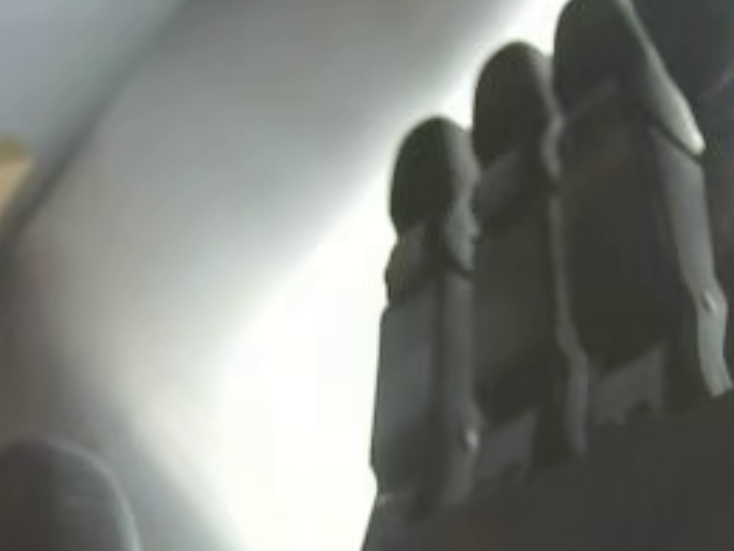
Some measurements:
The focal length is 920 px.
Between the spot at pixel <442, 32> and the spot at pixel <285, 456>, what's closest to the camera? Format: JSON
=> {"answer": "spot at pixel <442, 32>"}
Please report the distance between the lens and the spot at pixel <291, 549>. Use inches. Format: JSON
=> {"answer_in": 19.6}
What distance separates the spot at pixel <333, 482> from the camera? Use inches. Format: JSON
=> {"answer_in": 18.8}
